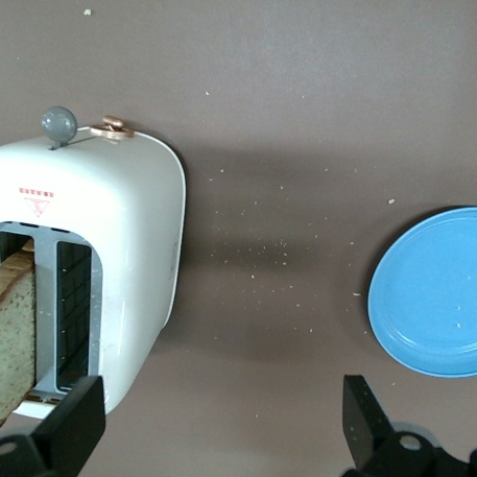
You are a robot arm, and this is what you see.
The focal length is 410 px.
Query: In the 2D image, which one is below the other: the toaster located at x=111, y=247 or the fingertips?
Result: the fingertips
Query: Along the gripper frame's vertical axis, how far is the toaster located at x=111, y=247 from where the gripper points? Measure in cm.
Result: up by 4.1
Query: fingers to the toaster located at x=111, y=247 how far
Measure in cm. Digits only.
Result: 14.9
